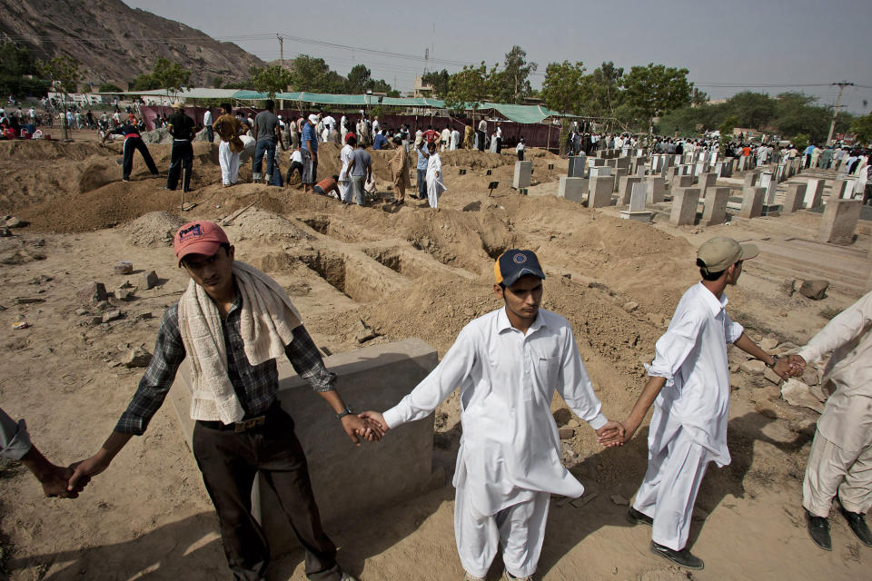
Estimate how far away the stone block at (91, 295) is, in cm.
544.9
